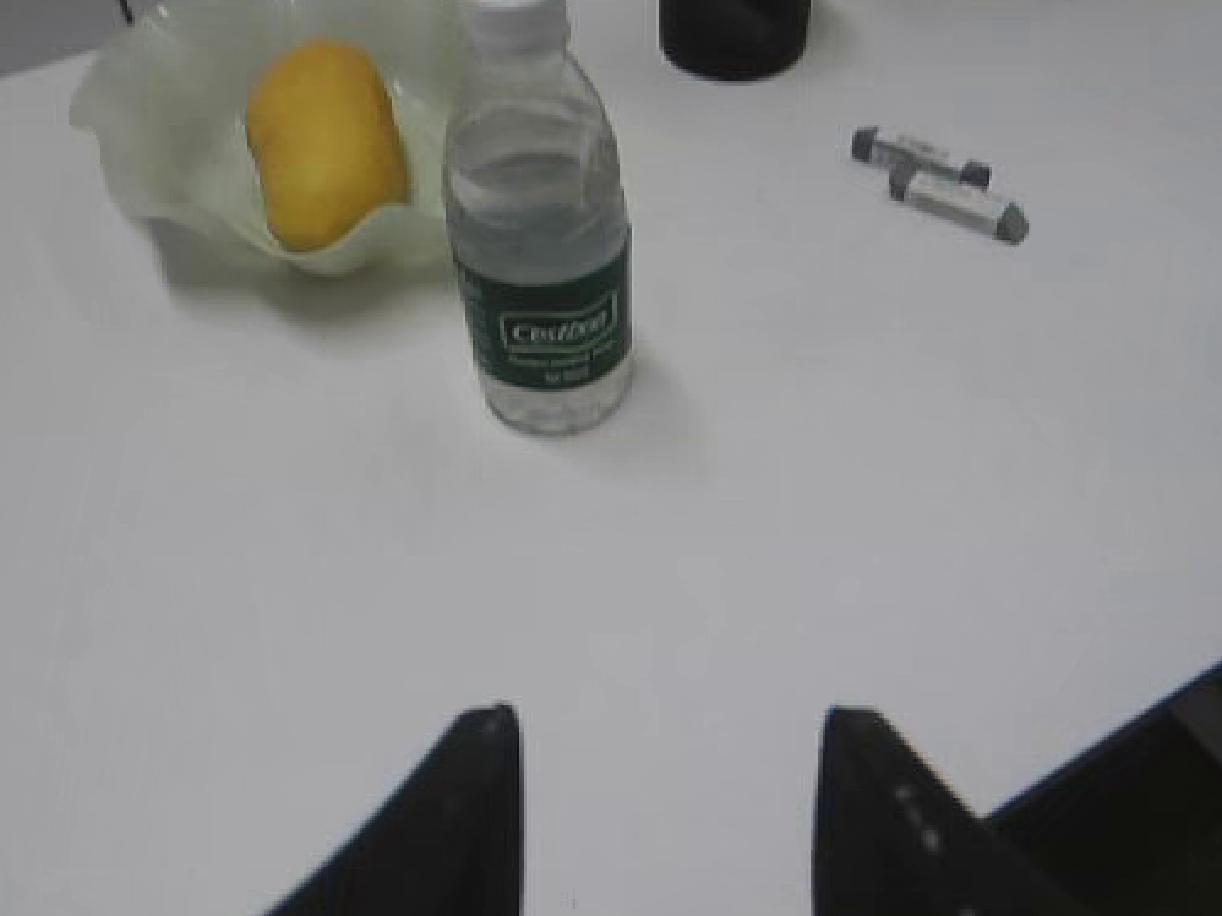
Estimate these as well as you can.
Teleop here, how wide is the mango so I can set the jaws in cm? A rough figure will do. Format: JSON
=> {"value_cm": 6}
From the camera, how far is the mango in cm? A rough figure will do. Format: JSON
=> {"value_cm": 49}
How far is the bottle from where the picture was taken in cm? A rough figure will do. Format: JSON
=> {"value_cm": 38}
